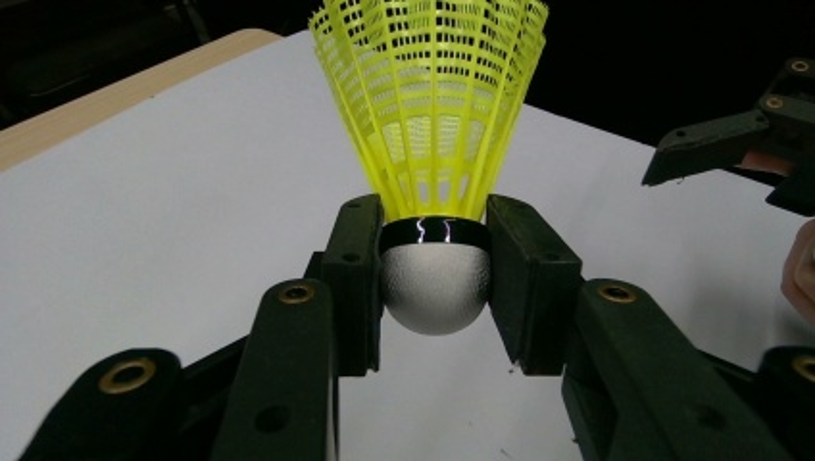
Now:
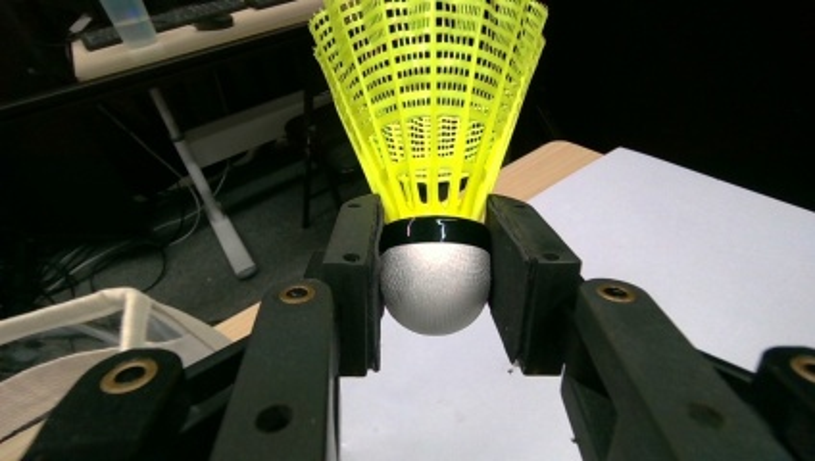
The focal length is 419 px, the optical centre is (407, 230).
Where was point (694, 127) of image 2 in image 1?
hidden
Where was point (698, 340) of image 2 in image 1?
[310, 236]
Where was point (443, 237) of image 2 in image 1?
moved
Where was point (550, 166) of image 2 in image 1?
[229, 55]
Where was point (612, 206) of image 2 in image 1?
[270, 91]
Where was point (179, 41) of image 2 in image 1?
out of view
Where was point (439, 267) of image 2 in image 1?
moved
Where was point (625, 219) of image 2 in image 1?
[280, 106]
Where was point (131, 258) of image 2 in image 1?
out of view
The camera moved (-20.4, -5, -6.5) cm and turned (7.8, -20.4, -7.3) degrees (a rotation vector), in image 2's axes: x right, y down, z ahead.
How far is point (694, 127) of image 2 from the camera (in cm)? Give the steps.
Same point in image 1: hidden, so can't triangulate
Depth by eye ≈ 105.6 cm
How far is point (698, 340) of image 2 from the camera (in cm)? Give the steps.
Same point in image 1: (310, 236)
Lens distortion: small
Corrected for the turn = (310, 236) rotated by (-7.8, 20.4, 7.3) degrees = (457, 291)
Shift in x = 457 - 698 = -241 px
Pixels from centre = 457 - 407 = 50 px
Depth = (focal length · move right - pixels from centre · move ahead) / shift = (419 · (-20.4) - 50 · (-6.5)) / (-241) = (-8547.6 - (-325)) / (-241) = -8222.6 / (-241) = 34.1 cm
